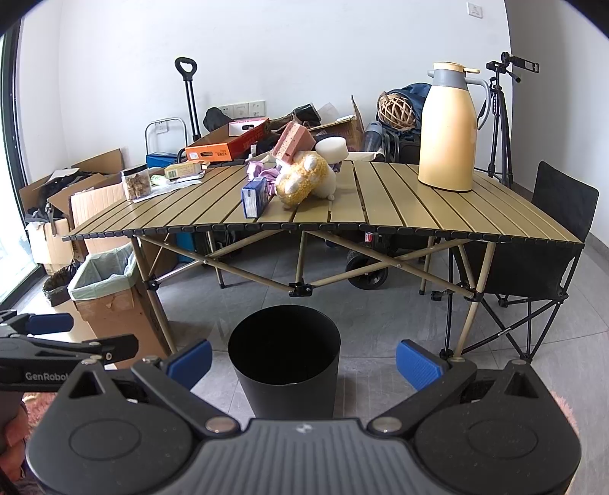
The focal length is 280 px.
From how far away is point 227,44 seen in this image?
1092 millimetres

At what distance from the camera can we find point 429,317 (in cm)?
95.1

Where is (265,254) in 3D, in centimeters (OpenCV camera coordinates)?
(-19.9, -10.0, 140.0)

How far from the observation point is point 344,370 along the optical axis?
2.603 ft

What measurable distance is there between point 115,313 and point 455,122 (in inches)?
39.52

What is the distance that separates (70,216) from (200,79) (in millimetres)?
1003

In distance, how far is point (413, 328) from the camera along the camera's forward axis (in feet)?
2.998

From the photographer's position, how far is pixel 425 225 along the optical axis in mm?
415

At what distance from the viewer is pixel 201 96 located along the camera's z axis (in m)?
1.266

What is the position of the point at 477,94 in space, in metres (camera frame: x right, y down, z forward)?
(0.912, -0.957, 1.064)

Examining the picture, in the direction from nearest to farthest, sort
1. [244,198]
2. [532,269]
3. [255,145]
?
1. [244,198]
2. [532,269]
3. [255,145]

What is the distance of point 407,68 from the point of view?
42.89 inches

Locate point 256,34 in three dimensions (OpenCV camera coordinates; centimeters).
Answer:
(-25.6, -124.9, 106.1)

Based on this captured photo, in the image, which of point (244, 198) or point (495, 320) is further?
point (495, 320)

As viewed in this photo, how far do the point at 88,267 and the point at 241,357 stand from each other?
64.3 cm

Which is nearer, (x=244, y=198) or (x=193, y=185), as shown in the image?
(x=244, y=198)

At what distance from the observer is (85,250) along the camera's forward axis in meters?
1.186

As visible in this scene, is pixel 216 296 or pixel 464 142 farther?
pixel 216 296

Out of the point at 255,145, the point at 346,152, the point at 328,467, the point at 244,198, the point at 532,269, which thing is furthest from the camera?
the point at 255,145

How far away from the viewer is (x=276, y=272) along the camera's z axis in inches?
49.44

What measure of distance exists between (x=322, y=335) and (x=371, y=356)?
29.7cm

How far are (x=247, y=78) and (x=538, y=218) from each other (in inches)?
56.53

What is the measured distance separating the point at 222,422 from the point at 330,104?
4.501ft
